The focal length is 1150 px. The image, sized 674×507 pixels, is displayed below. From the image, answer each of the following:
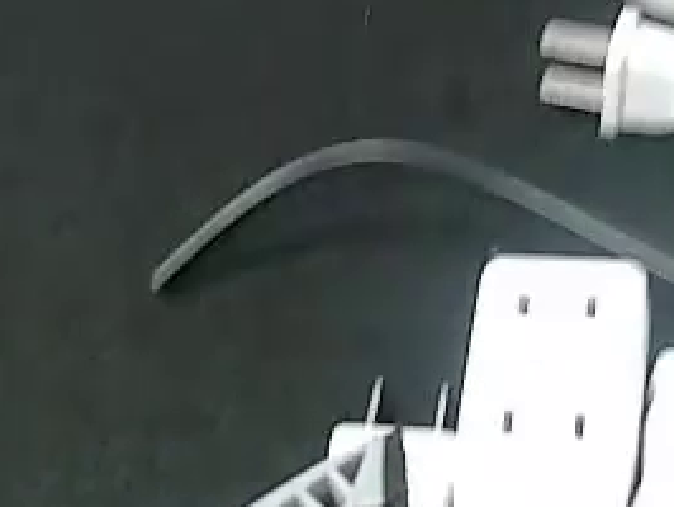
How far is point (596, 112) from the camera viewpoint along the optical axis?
10.15 inches

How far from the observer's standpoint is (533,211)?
24.6cm

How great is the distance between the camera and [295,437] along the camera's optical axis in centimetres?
22.4

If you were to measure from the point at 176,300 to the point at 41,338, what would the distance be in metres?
0.029

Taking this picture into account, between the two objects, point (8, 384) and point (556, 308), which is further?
point (8, 384)

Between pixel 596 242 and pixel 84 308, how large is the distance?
11.0 cm

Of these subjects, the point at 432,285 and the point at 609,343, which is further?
the point at 432,285

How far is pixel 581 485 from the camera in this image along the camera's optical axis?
18.6 cm

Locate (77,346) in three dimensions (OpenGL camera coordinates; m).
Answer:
(-0.054, -0.019, -0.249)

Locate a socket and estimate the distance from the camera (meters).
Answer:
[553, 351], 0.200 meters

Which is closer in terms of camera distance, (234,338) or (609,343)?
(609,343)

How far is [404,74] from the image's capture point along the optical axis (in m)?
0.279

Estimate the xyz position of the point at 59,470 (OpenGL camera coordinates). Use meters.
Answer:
(-0.053, -0.042, -0.230)

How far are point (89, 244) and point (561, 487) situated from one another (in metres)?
0.128

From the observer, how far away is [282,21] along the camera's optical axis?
11.79 inches

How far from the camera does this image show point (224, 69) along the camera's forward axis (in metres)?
0.293

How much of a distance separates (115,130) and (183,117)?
0.67 inches

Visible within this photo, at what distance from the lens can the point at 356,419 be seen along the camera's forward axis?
0.224 metres
